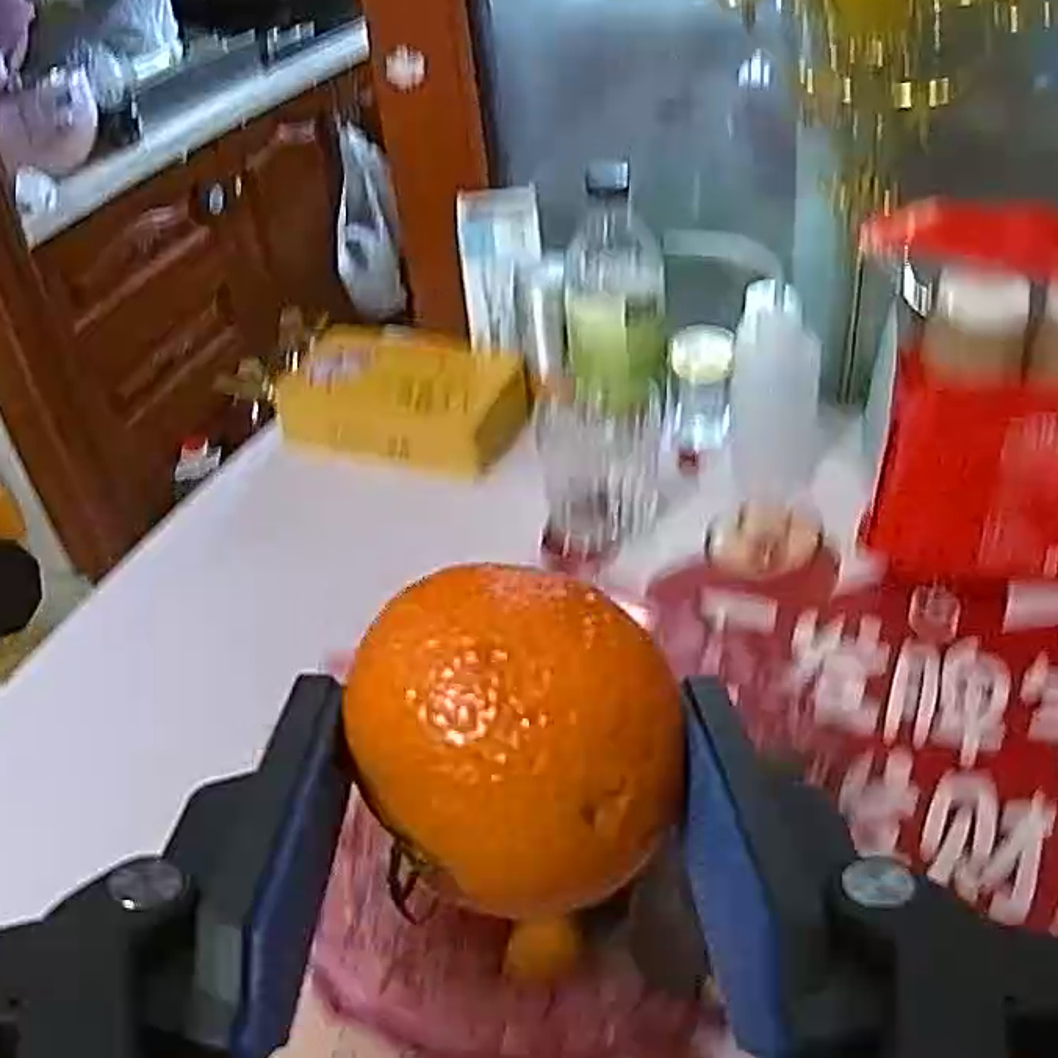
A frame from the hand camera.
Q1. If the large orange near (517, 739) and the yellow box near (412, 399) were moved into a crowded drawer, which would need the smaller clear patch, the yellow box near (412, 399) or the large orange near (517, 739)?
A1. the large orange

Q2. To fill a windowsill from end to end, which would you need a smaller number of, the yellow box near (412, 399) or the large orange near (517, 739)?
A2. the yellow box

